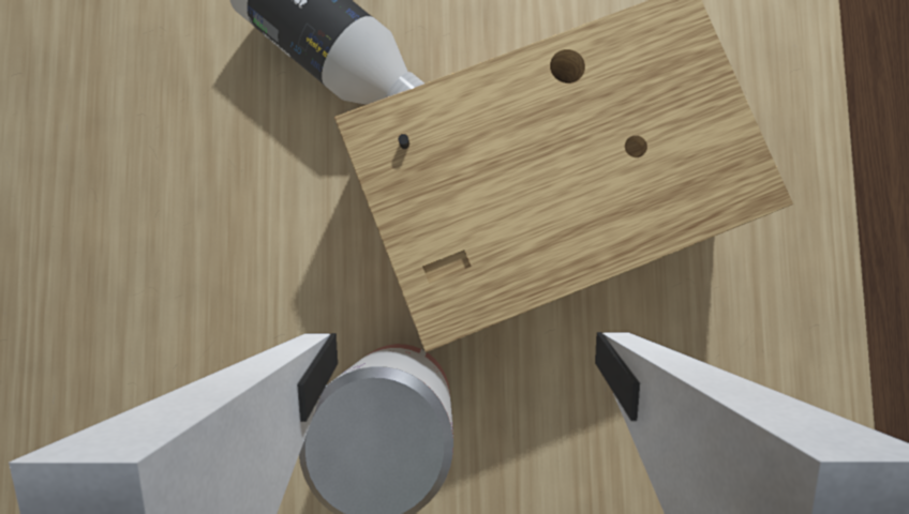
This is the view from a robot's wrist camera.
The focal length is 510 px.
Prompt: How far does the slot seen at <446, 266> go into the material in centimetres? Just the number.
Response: 0.4

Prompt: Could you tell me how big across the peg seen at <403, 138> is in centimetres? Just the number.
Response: 0.6

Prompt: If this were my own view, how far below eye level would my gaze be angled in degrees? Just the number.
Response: 85

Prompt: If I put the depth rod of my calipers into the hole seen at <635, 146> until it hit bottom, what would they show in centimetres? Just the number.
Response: 0.9

